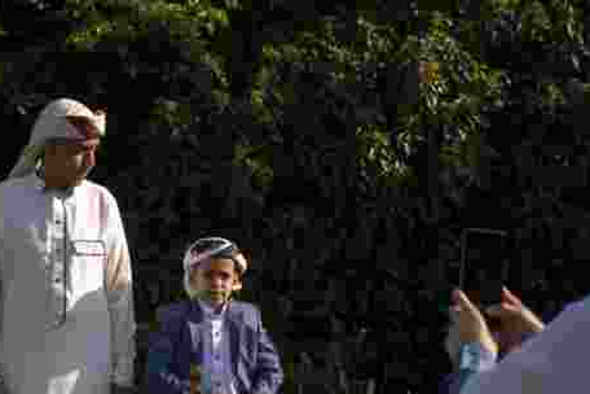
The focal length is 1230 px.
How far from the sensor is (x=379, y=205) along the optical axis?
742 cm

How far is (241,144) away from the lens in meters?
7.16

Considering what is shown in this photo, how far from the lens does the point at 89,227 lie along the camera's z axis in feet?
16.1

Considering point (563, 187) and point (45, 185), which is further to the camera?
point (563, 187)

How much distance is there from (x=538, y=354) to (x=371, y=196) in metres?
4.61

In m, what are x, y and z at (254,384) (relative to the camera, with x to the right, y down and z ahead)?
(-0.17, 0.76, 5.06)

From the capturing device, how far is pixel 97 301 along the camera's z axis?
4.94 metres

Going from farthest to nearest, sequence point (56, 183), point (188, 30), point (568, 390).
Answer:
point (188, 30) > point (56, 183) > point (568, 390)

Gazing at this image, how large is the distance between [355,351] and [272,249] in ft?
2.58

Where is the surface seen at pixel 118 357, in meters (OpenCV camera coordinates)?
(-0.72, 0.65, 4.98)

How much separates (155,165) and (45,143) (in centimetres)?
248

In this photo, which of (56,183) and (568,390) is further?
(56,183)

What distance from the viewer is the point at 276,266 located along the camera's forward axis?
748cm

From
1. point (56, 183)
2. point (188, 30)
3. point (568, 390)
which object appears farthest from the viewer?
point (188, 30)

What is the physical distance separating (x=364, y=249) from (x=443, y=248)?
0.48 metres

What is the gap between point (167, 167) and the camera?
288 inches

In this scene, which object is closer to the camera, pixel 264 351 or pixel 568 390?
pixel 568 390

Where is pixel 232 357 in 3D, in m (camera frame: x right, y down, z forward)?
(-0.25, 0.64, 4.99)

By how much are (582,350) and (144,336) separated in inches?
181

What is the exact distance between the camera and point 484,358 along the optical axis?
3.09 meters

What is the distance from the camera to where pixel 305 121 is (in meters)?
7.32

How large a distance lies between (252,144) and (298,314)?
113 cm

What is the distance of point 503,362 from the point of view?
114 inches
